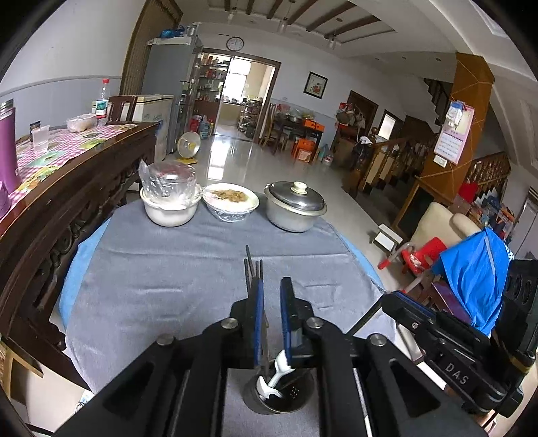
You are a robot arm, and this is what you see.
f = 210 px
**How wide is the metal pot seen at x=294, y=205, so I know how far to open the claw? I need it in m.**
approx. 0.198 m

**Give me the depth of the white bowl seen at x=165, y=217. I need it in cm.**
approx. 50.2 cm

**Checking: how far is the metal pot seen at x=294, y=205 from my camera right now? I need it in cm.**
approx. 62.4 cm

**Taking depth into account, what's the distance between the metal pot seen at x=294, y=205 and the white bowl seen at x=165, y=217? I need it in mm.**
approx. 377 mm

